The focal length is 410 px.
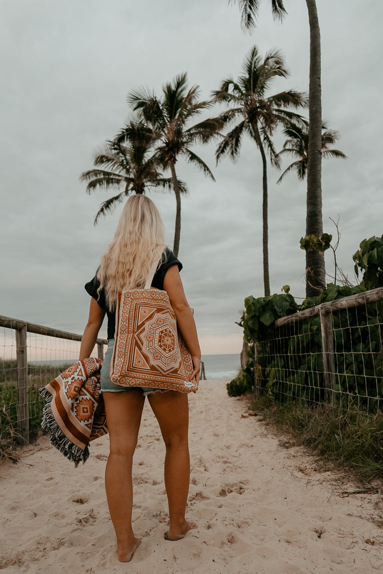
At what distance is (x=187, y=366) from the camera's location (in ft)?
6.93

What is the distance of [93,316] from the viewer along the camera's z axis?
2334 millimetres

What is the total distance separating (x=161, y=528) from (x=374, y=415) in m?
1.94

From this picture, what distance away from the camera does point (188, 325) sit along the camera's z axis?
212cm

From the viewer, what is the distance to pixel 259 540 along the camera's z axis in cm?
219

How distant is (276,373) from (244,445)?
1.54m

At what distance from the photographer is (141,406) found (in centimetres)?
208

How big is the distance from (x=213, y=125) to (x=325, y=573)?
1808 cm

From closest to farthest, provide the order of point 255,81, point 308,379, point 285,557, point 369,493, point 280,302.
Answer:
1. point 285,557
2. point 369,493
3. point 308,379
4. point 280,302
5. point 255,81

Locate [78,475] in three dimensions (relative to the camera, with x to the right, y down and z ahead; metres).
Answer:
(-0.95, 1.59, 3.48)

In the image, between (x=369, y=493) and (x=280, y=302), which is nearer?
(x=369, y=493)

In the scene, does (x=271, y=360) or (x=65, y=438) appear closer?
(x=65, y=438)

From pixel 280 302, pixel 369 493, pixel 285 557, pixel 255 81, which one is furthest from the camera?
pixel 255 81

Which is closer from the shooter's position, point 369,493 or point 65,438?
point 65,438

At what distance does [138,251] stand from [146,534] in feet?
5.12

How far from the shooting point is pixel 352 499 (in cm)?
261

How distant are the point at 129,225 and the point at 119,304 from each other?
455 millimetres

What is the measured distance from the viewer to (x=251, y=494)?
2.90 metres

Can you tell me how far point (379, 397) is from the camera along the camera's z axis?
11.2 feet

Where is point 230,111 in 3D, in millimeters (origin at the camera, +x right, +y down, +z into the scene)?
(1747, -7914, 18609)

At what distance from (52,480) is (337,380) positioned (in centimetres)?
272

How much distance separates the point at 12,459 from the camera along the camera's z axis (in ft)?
12.1

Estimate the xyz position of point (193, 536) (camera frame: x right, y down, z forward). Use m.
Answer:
(0.01, 1.33, 2.19)
